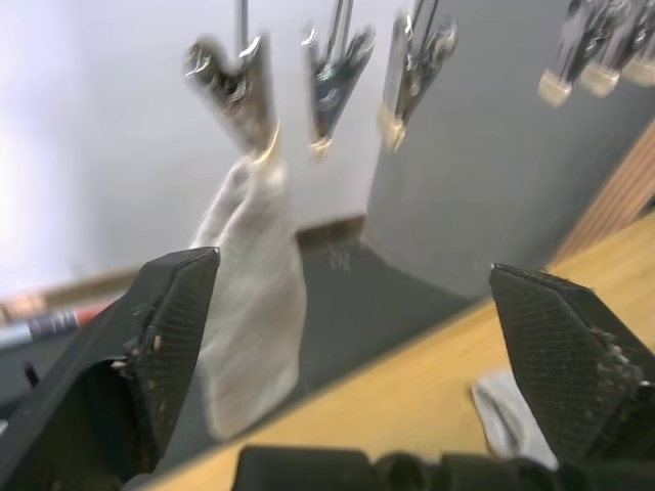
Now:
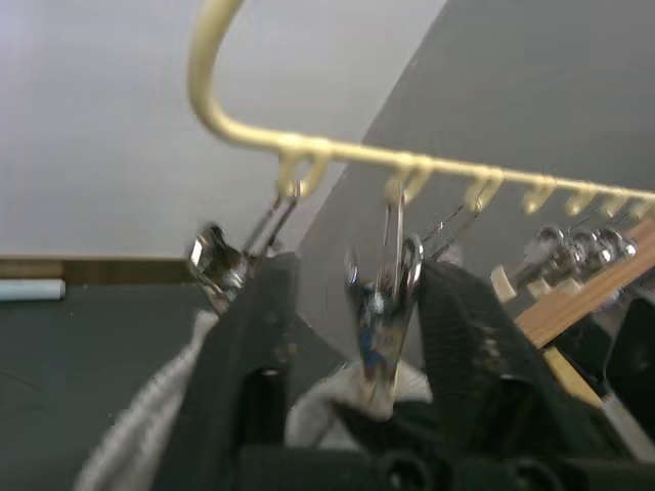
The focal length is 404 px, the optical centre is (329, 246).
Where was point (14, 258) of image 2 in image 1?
[121, 271]
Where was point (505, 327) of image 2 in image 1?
on the gripper
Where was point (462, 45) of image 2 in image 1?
out of view
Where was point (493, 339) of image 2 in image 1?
on the gripper
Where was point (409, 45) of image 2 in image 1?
out of view
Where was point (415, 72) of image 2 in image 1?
out of view
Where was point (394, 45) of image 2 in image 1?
out of view
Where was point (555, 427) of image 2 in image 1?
on the gripper
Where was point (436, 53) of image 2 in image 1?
out of view
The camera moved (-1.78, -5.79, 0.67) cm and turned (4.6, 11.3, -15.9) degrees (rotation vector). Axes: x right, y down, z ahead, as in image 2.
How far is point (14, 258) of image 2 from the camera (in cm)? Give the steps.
Match in image 1: (121, 271)
Lens distortion: small
Corrected for the turn = (121, 271) rotated by (-4.6, -11.3, 15.9) degrees = (4, 231)
Parallax in y = 231 - 258 = -27 px
Pixels from centre = 231 - 246 = -15 px
Depth = (focal length × move down - pixels from centre × move ahead) / parallax = (404 × (-5.79) - (-15) × 0.67) / (-27) = (-2339.16 - (-10.05)) / (-27) = -2329.11 / (-27) = 86.3 cm
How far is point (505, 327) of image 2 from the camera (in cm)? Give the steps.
Match in image 1: it moves with the camera, so can't triangulate
Depth ≈ 7.5 cm
